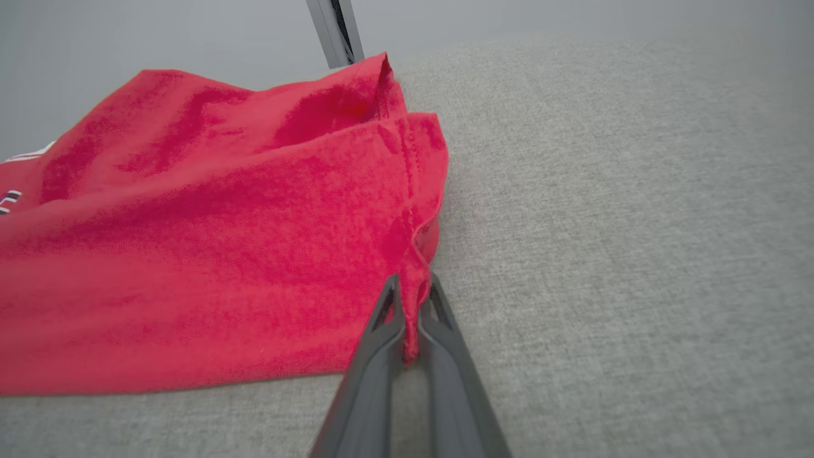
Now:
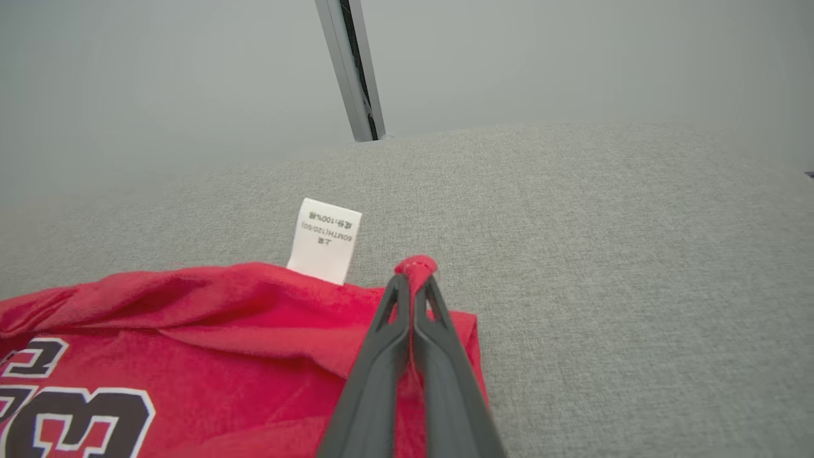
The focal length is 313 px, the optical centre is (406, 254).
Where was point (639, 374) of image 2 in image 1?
[708, 246]
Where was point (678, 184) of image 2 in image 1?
[712, 62]
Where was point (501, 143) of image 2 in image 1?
[500, 44]
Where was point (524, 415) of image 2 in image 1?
[568, 301]
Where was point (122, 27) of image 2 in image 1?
out of view
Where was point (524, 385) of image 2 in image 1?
[562, 269]
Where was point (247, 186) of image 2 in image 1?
hidden
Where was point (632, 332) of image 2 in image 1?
[690, 202]
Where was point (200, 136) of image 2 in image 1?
hidden
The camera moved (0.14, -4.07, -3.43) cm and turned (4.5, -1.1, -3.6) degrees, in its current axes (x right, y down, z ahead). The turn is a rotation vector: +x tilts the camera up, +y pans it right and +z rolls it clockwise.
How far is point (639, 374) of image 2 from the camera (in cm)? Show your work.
Match in image 1: (708, 246)
Lens distortion: too large to triangulate
Estimated depth: about 13.3 cm
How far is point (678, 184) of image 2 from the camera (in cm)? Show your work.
Match in image 1: (712, 62)
Lens distortion: too large to triangulate
Estimated depth: about 22.1 cm
